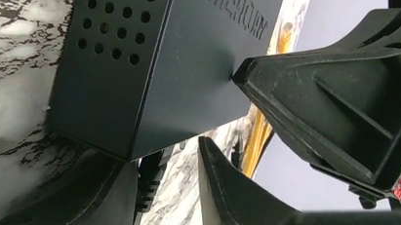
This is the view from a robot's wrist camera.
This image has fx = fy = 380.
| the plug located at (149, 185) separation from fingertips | 0.7 in |
